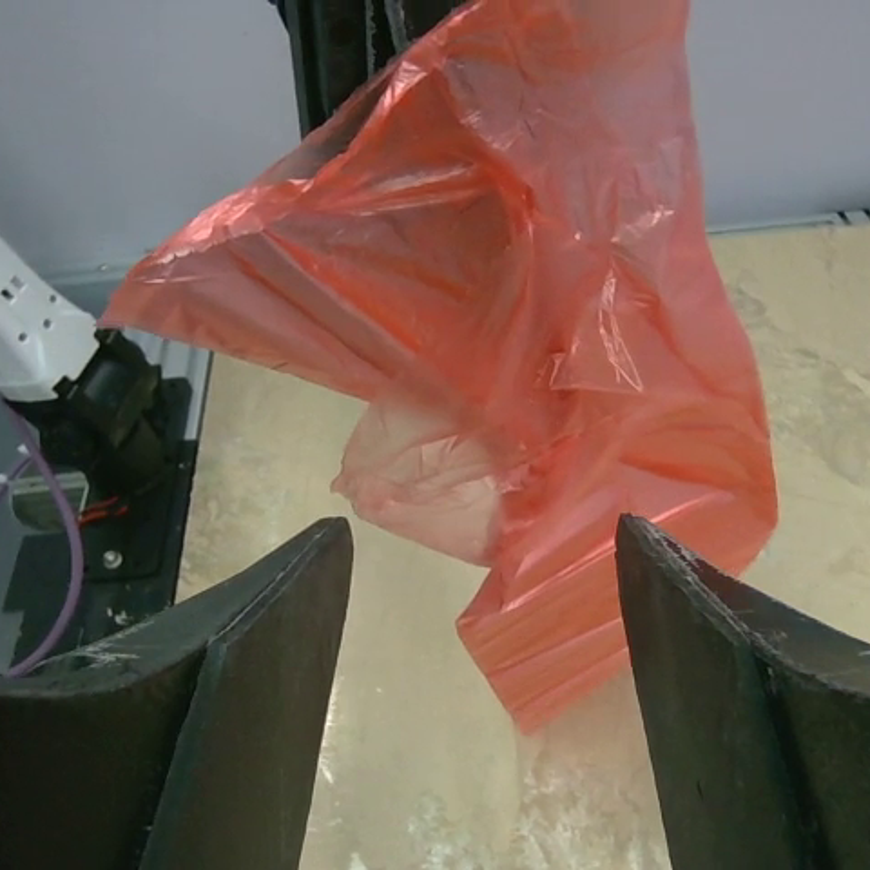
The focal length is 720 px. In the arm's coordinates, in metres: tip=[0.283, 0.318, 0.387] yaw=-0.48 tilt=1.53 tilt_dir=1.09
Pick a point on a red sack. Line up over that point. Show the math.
Red sack: at (475, 254)
Where the gripper would land: (507, 832)
Error right in the image ≈ 0.001 m
Error up in the image ≈ 0.021 m
Image right, in the arm's axes = (cos(yaw), sin(yaw)) = (cos(-0.48), sin(-0.48)) = (0.887, -0.462)
Image up, in the arm's axes = (-sin(yaw), cos(yaw)) = (0.462, 0.887)
Move = error right · image right + error up · image up = 0.001 · (0.887, -0.462) + 0.021 · (0.462, 0.887) = (0.011, 0.018) m
Target = tip + move = (0.283, 0.318) + (0.011, 0.018) = (0.294, 0.336) m
Distance to move = √(0.011² + 0.018²) = 0.021 m
Lined up to begin with (within 0.02 m)? 0.021 ≥ 0.02, so no
